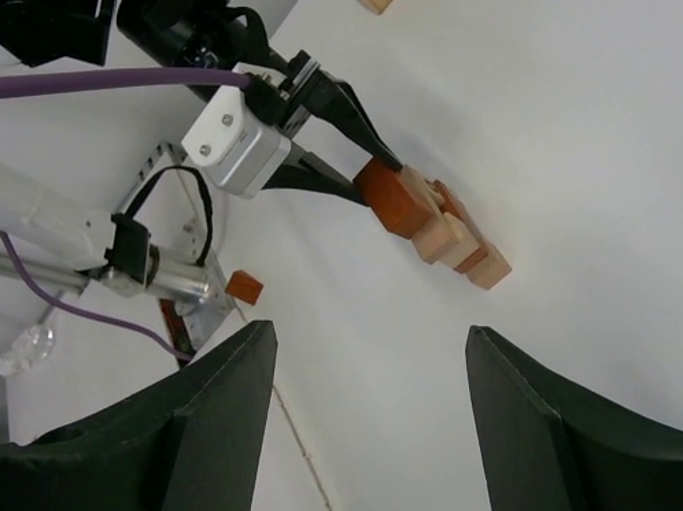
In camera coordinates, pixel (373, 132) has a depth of 38.7 centimetres.
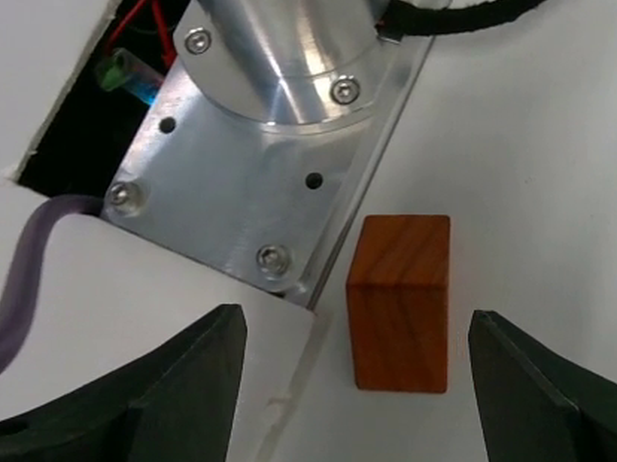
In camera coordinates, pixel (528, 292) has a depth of 18.3 centimetres.
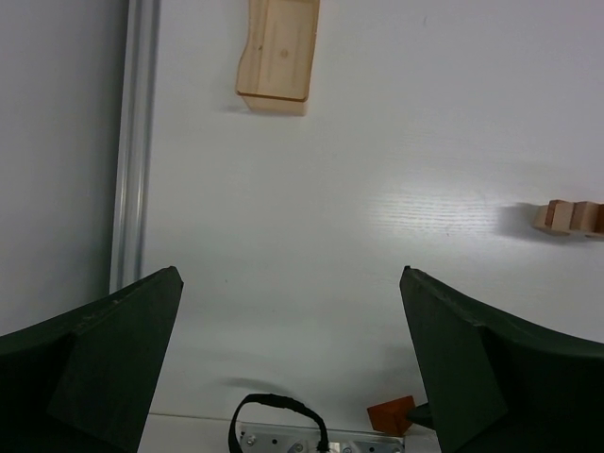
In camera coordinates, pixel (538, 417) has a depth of 6.4 centimetres.
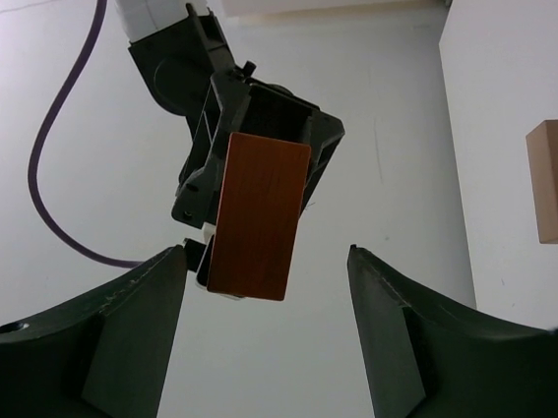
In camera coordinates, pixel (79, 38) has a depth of 111.4 centimetres.
